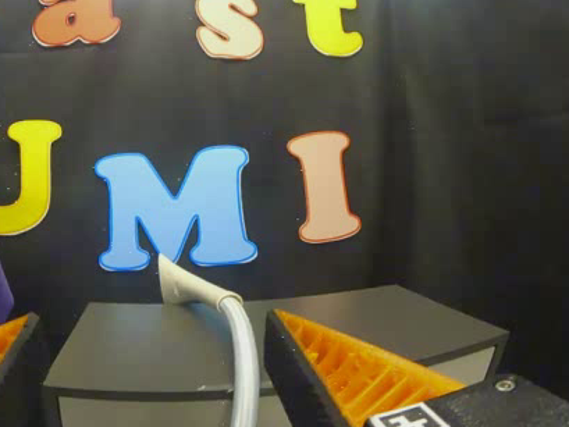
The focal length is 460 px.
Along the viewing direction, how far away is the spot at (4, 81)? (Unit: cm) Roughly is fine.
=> Somewhere near 84 cm.
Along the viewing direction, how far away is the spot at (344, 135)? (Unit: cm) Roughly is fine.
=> Somewhere near 113 cm.
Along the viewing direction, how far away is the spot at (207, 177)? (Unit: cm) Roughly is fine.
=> Somewhere near 101 cm.
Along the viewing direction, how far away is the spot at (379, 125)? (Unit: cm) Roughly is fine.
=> Somewhere near 116 cm.
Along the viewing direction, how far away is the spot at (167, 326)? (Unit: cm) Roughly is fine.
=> Somewhere near 59 cm.
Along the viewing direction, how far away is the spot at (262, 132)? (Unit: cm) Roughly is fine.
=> Somewhere near 106 cm.
